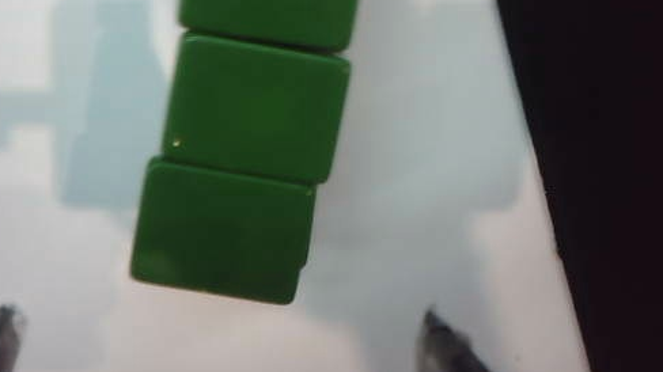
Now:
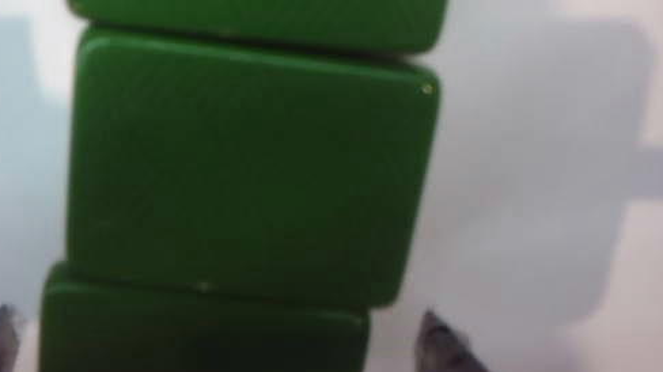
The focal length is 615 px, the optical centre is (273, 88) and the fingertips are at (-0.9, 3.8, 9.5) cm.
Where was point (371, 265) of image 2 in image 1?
[315, 158]
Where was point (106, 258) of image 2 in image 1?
[184, 149]
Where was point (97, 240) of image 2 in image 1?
[180, 139]
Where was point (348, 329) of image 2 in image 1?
[304, 195]
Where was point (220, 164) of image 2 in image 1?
[243, 101]
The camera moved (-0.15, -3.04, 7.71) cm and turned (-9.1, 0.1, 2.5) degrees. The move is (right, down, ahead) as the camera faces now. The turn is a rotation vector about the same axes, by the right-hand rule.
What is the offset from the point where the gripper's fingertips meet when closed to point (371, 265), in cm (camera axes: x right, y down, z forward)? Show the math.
Same point in image 1: (315, 158)
Lens distortion: small
Corrected for the turn = (315, 158) rotated by (9.1, -0.1, -2.5) degrees = (315, 58)
Shift in y = 58 - 265 = -207 px
Pixels from centre = 58 - 88 = -30 px
Depth = (focal length * move down - pixels from centre * move ahead) / shift = (615 * (-3.04) - (-30) * 7.71) / (-207) = (-1869.6 - (-231.3)) / (-207) = -1638.3 / (-207) = 7.9 cm
Right of the camera = (x - centre x) * depth / focal length = (371 - 273) * 7.9 / 615 = 1.3 cm
Down from the camera = (y - centre y) * depth / focal length = (265 - 88) * 7.9 / 615 = 2.3 cm
From the fingertips = (right, down, depth) - fingertips = (1.3, 2.3, 7.9) - (-0.9, 3.8, 9.5) = (2.2, -1.5, -1.6) cm
Between the fingers? no
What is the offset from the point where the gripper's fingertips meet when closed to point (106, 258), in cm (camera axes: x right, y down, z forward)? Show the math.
Same point in image 1: (184, 149)
Lens distortion: small
Corrected for the turn = (184, 149) rotated by (9.1, -0.1, -2.5) degrees = (184, 55)
Shift in y = 55 - 258 = -203 px
Pixels from centre = 55 - 88 = -33 px
Depth = (focal length * move down - pixels from centre * move ahead) / shift = (615 * (-3.04) - (-33) * 7.71) / (-203) = (-1869.6 - (-254.43)) / (-203) = -1615.17 / (-203) = 8.0 cm
Right of the camera = (x - centre x) * depth / focal length = (106 - 273) * 8.0 / 615 = -2.2 cm
Down from the camera = (y - centre y) * depth / focal length = (258 - 88) * 8.0 / 615 = 2.2 cm
From the fingertips = (right, down, depth) - fingertips = (-2.2, 2.2, 8.0) - (-0.9, 3.8, 9.5) = (-1.3, -1.6, -1.5) cm
Between the fingers? no
